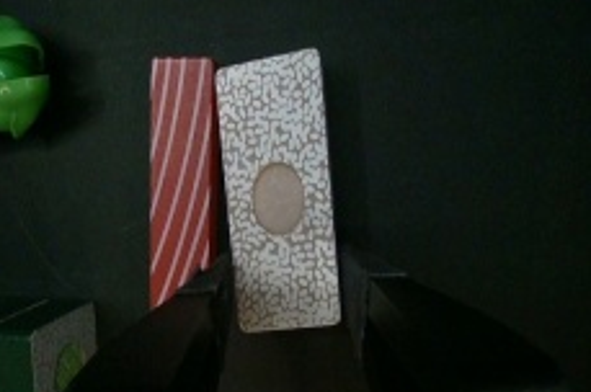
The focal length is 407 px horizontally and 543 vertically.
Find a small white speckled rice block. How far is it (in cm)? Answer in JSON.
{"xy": [277, 191], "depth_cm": 13.9}
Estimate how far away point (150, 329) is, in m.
0.095
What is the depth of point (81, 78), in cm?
17.3
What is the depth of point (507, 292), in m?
0.152
